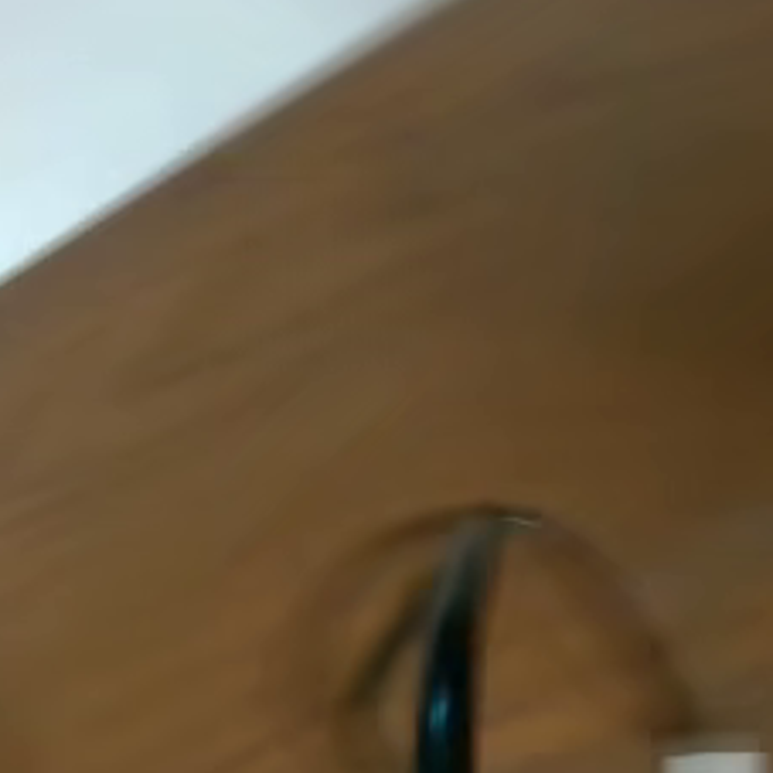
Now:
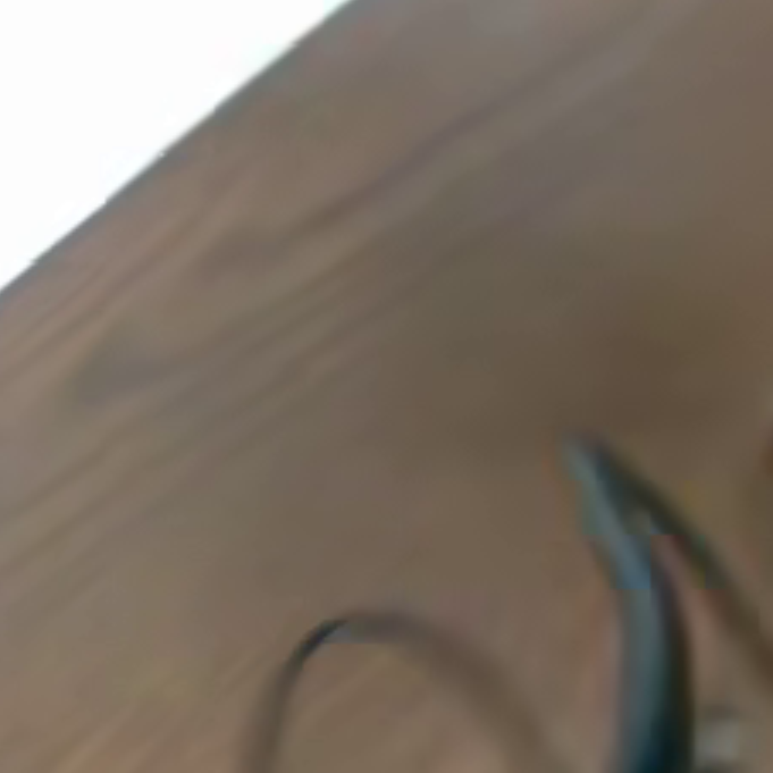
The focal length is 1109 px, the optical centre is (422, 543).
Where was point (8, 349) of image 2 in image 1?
[439, 59]
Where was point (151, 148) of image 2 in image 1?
out of view
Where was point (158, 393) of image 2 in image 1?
[590, 118]
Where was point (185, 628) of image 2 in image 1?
[593, 341]
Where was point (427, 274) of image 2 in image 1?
out of view
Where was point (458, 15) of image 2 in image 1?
out of view
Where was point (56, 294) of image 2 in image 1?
[493, 12]
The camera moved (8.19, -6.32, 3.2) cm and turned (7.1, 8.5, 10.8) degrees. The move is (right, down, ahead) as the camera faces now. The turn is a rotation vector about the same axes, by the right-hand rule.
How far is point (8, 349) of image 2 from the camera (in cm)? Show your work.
Match in image 1: (439, 59)
Lens distortion: small
With the camera's turn undone = (439, 59) rotated by (-7.1, -8.5, -10.8) degrees = (201, 229)
Disparity in x = 201 - 8 = 193 px
Pixels from centre = 201 - 422 = -221 px
Depth = (focal length * move right - pixels from centre * move ahead) / disparity = (1109 * 8.19 - (-221) * 3.2) / 193 = (9082.71 - (-707.2)) / 193 = 9789.91 / 193 = 50.7 cm
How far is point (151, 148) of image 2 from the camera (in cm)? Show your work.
Match in image 1: out of view, so can't triangulate
Estimated depth: about 50.1 cm
